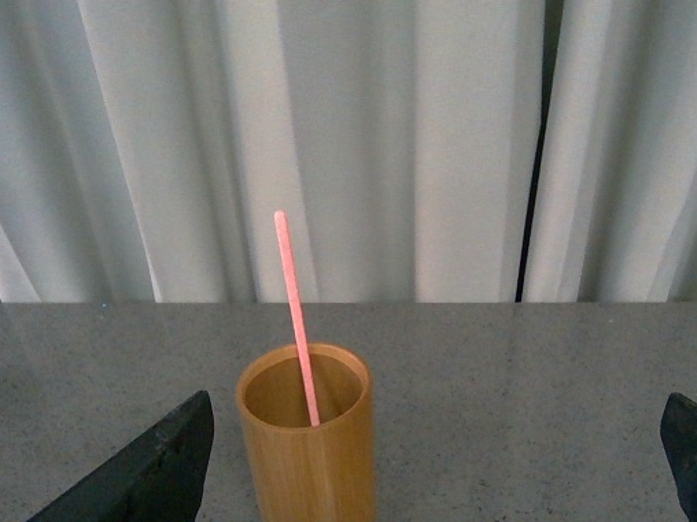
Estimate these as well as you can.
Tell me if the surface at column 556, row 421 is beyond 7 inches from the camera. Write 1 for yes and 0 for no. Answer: 1
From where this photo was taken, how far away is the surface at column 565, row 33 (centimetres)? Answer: 50.5 centimetres, roughly.
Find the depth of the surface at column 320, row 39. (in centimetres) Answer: That's 51.0 centimetres.
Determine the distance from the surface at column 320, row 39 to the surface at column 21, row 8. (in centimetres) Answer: About 30.5 centimetres, straight-line.
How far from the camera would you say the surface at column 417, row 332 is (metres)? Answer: The surface at column 417, row 332 sits about 0.589 metres away.
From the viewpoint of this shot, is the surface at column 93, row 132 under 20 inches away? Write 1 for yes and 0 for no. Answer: 0
